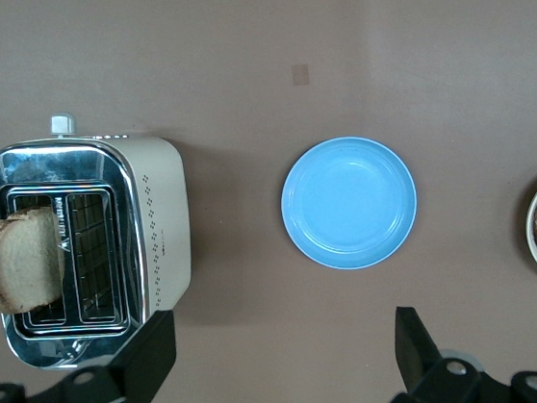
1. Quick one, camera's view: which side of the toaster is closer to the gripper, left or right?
right
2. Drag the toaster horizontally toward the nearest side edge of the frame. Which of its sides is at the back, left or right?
right
